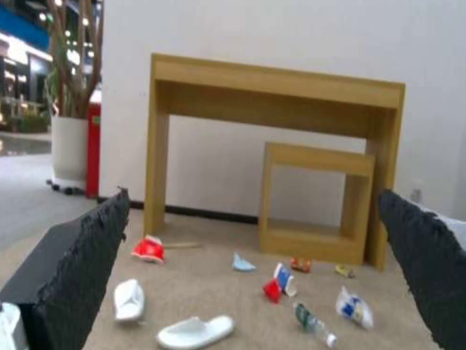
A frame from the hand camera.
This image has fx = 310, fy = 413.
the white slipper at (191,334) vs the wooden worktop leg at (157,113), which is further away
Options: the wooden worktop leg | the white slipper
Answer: the wooden worktop leg
